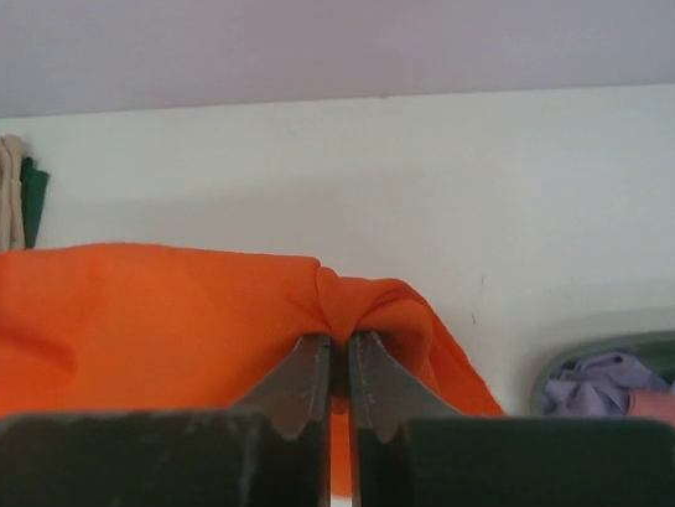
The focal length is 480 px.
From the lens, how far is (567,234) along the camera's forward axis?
572 mm

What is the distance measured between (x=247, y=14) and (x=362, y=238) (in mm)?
286

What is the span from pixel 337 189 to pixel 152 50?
0.284m

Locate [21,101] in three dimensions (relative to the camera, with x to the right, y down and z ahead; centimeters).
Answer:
(-46.9, -22.6, 71.8)

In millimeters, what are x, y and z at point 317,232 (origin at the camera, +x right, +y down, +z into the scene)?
(-26, -27, 619)

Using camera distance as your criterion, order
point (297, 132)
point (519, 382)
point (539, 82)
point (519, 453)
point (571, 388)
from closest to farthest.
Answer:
point (519, 453) → point (571, 388) → point (519, 382) → point (539, 82) → point (297, 132)

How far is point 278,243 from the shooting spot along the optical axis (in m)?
0.621

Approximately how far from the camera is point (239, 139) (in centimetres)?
69.0

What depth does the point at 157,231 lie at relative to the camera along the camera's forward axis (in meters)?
0.652

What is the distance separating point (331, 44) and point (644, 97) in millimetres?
416

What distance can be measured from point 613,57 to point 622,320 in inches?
12.03

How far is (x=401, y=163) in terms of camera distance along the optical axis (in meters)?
0.641

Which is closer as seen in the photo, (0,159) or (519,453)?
(519,453)

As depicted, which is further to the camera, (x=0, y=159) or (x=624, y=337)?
(x=0, y=159)

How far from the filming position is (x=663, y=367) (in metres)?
0.467

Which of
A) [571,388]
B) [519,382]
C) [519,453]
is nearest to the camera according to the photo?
[519,453]

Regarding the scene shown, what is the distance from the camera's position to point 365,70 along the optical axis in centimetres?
61.0

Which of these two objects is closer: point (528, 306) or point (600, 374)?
point (600, 374)

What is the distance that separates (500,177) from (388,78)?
0.192 m

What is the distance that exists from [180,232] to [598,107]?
57.9 centimetres

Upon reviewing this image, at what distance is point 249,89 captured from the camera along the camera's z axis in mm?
663

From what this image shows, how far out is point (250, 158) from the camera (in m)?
0.676

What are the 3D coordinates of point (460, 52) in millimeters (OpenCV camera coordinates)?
(144, -237, 568)
